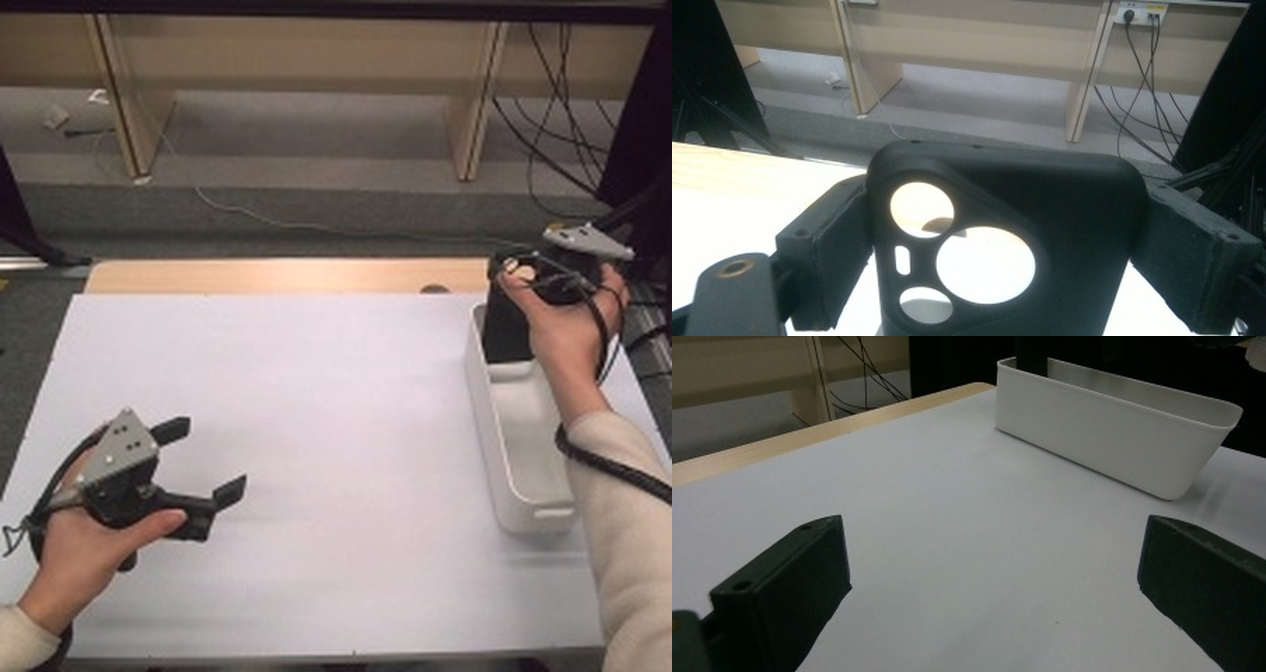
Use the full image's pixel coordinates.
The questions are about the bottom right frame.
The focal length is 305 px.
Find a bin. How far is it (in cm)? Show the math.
Pixel: (1122, 441)
Edges: (998, 401), (1213, 454)
Size in the image = √((1213 − 998)² + (454 − 401)²) = 221 px
Actual size ≈ 25.7 cm
Distance = focal length × actual size ÷ size in the image = 305 × 25.7 ÷ 221 = 35.5 cm
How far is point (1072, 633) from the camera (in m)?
0.212
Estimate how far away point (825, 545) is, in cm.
7.7
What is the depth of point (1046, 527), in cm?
30.1
